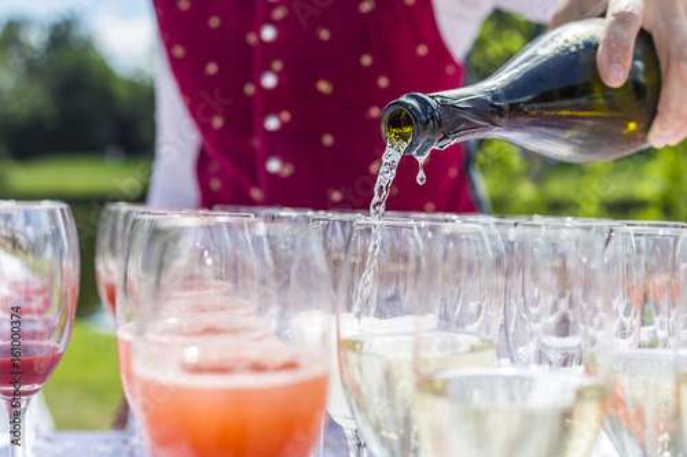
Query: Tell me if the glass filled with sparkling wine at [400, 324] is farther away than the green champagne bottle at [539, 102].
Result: No.
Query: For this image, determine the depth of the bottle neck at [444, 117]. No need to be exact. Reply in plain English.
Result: About 72cm.
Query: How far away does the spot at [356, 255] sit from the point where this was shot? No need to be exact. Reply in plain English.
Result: The camera is 63cm from the spot at [356, 255].
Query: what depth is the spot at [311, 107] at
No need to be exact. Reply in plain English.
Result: About 107cm from the camera.
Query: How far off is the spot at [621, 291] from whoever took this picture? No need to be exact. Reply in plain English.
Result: 64cm.
